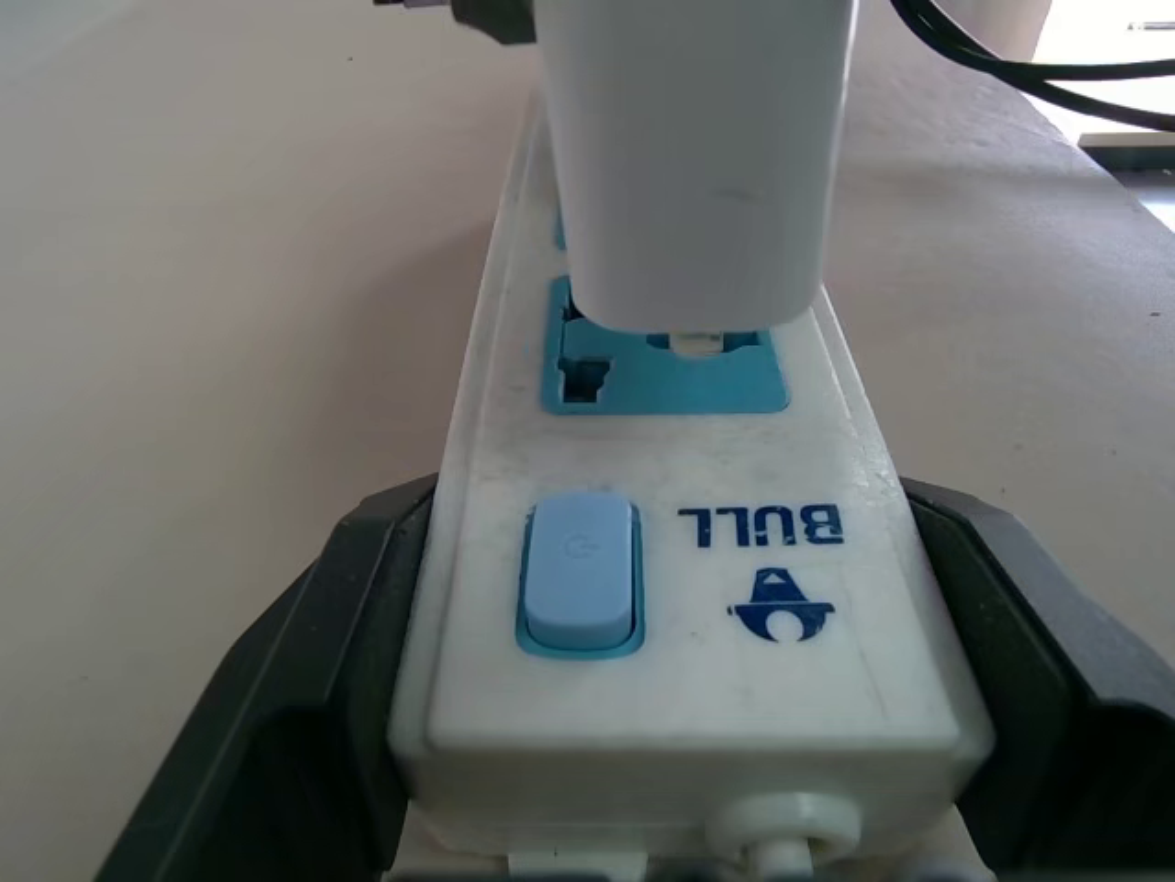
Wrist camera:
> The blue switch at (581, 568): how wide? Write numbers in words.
one centimetre
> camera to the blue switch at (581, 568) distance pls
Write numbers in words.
eight centimetres
